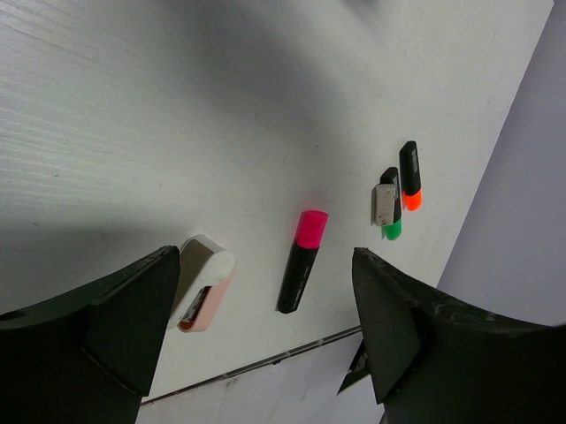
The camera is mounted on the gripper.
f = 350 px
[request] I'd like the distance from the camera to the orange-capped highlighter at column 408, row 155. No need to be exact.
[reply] That's 42 cm.
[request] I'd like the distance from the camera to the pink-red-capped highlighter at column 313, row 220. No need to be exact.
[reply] That's 32 cm.
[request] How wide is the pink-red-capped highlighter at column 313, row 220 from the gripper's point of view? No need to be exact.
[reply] My estimate is 2 cm.
